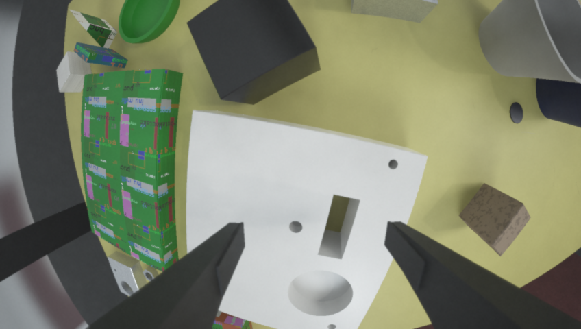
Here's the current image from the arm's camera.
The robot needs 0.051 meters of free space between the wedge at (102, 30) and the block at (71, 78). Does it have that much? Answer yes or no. no
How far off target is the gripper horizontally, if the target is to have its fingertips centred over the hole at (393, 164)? 0.054 meters
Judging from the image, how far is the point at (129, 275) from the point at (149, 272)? 0.038 meters
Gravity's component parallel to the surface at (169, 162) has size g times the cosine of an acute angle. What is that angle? 0 degrees
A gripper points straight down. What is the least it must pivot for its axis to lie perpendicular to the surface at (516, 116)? 0 degrees
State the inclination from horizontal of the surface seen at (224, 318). 90 degrees
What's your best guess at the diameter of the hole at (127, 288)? 0.027 meters
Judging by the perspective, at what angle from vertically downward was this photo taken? 15 degrees
